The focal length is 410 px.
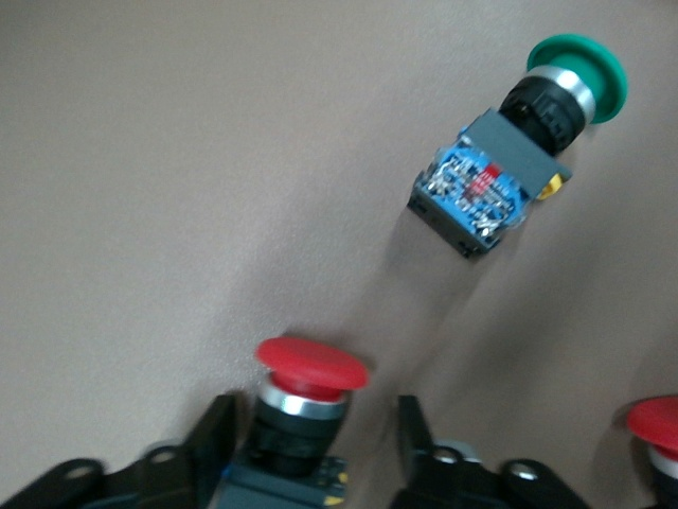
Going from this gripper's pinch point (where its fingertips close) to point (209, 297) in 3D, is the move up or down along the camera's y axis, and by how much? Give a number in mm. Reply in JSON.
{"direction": "up", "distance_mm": 47}

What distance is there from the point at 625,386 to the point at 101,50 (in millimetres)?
250

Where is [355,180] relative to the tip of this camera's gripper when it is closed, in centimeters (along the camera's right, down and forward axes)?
(1.6, -9.4, 0.0)

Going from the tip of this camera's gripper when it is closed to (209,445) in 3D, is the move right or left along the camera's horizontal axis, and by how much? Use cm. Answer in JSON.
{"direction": "left", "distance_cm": 3.1}

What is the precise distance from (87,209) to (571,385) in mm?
201

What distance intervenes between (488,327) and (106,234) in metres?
0.15

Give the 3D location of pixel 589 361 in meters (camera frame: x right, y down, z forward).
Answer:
(0.095, 0.039, 0.156)

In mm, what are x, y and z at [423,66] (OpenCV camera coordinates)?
(34, -81, 171)

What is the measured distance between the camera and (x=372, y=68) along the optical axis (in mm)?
171

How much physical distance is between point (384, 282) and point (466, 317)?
34mm

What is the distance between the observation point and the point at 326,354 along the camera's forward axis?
0.14 metres

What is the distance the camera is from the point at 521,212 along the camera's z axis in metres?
0.14

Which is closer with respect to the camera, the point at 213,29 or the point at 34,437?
the point at 34,437

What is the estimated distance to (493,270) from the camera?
0.16 m

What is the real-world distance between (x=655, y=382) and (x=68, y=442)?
0.22 metres

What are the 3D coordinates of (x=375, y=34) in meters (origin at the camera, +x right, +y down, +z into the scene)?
(0.014, -0.095, 0.173)

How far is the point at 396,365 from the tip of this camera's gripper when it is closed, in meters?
0.04

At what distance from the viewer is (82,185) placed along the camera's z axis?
0.539ft

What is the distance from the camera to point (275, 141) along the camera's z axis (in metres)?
0.17

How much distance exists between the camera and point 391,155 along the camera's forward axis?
6.53 inches

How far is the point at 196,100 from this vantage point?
16.9 cm

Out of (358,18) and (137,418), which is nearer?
(137,418)

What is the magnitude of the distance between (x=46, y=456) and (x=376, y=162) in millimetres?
167

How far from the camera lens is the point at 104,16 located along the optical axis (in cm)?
17.3
